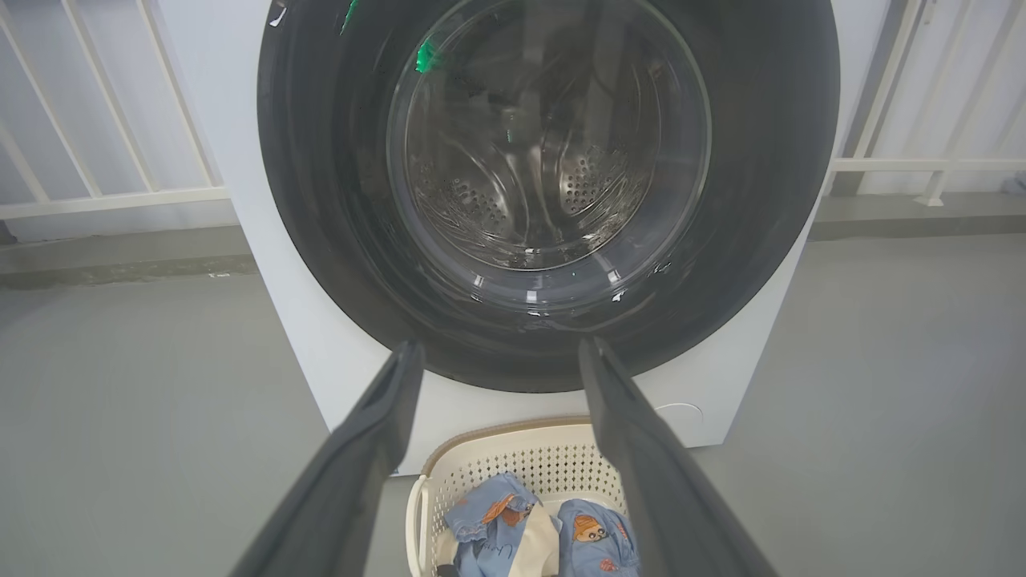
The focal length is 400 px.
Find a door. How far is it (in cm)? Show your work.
Location: (336, 201)
Edge pixels: (274, 196), (816, 196)
Apparent size = 816 - 274 = 542 px
Actual size: about 47.6 cm
Depth = focal length * actual size / apparent size = 400 * 47.6 / 542 = 35.1 cm
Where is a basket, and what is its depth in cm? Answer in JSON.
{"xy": [513, 466], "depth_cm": 55.6}
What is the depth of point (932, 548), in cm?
48.3
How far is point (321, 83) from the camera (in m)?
0.304
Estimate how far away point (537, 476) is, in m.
0.566
